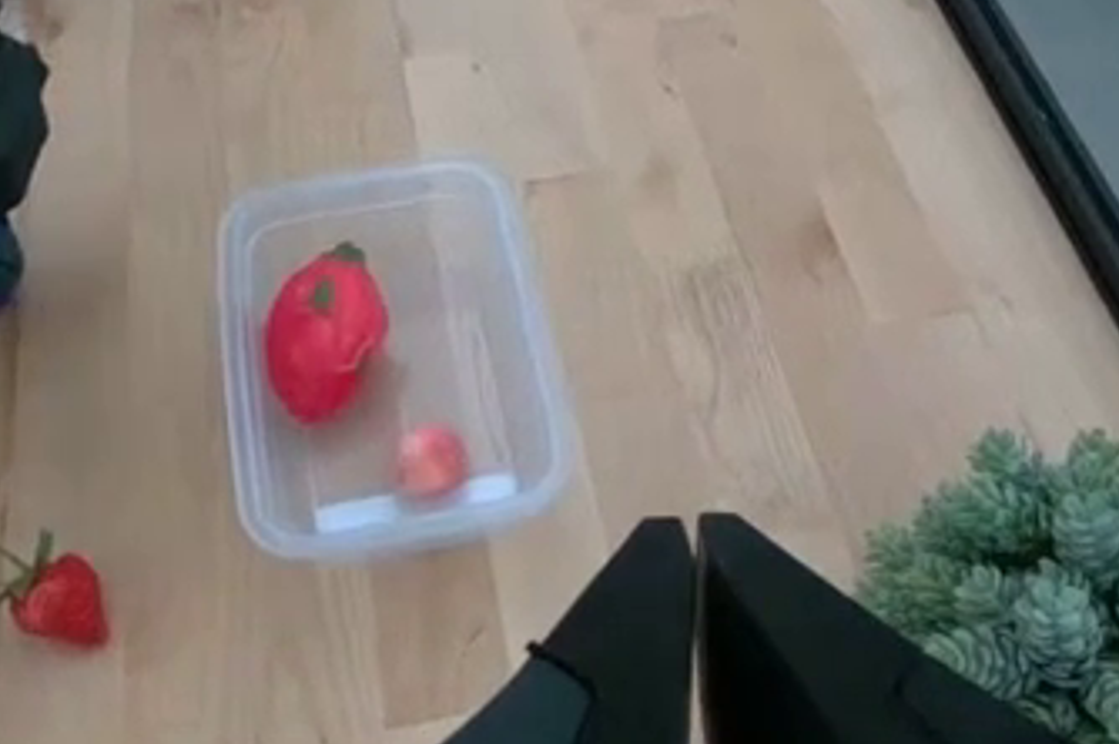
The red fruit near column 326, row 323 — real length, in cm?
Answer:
About 7.0 cm
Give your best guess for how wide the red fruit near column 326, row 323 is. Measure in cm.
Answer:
About 4.5 cm
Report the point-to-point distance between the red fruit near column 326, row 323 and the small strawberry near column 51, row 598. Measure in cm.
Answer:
About 14.1 cm
